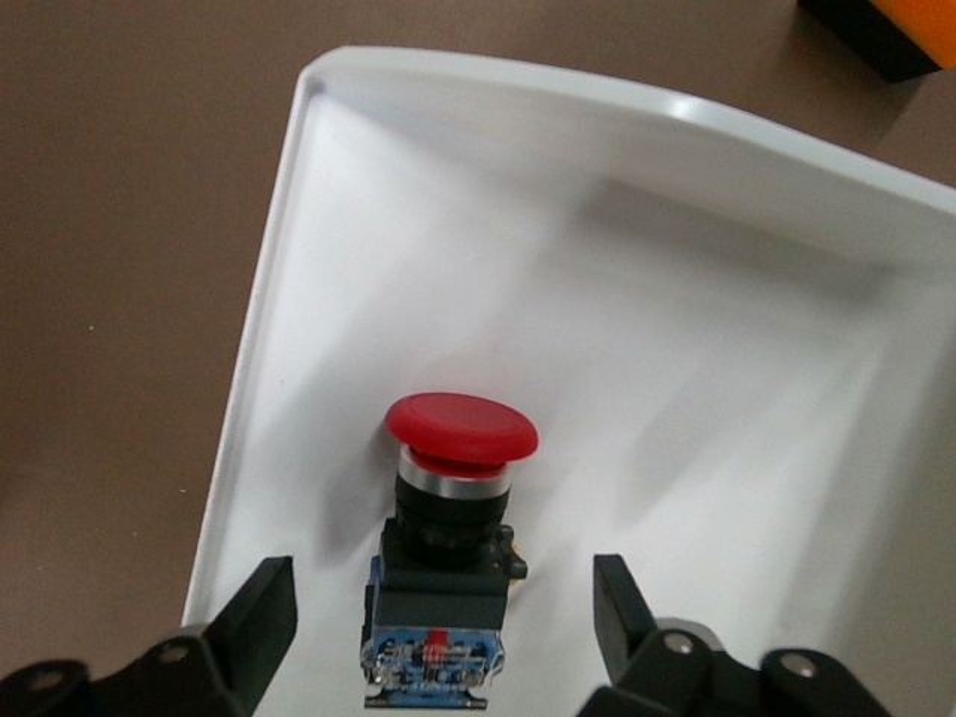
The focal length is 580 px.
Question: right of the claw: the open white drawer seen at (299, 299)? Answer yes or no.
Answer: no

